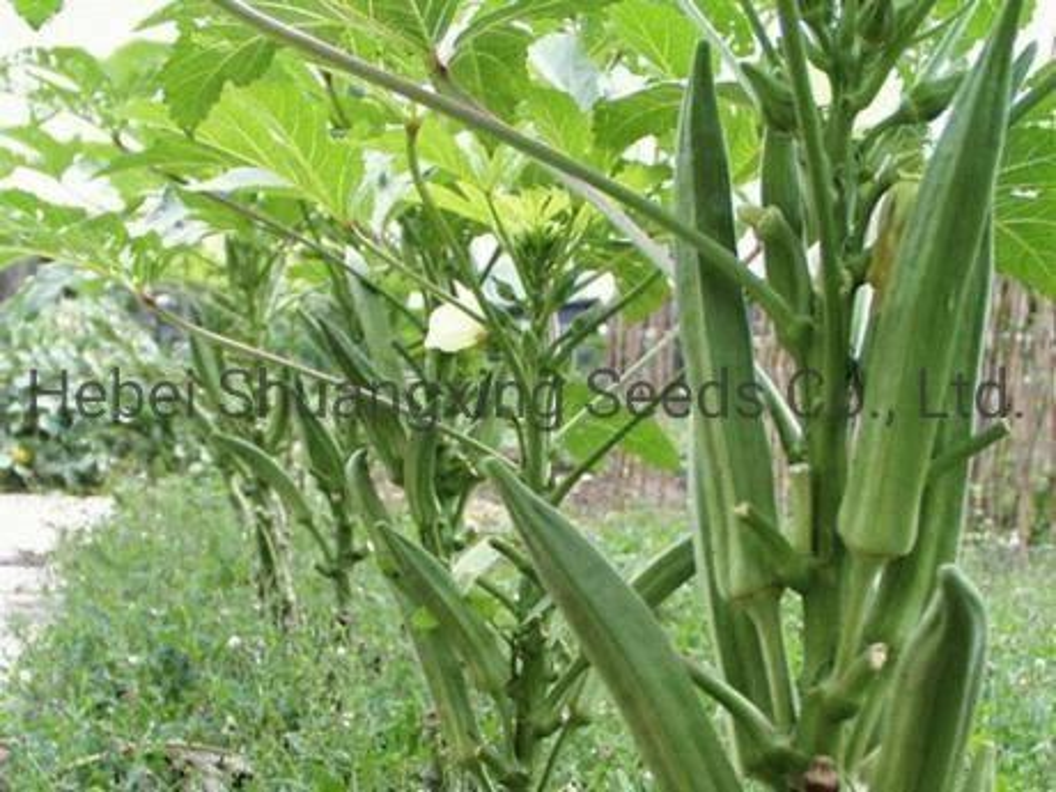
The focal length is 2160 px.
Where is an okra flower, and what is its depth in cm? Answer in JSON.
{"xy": [455, 324], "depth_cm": 134.2}
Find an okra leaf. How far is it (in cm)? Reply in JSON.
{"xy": [285, 143], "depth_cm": 124.6}
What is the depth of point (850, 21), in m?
0.943
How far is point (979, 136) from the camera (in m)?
0.906
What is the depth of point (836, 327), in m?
0.941
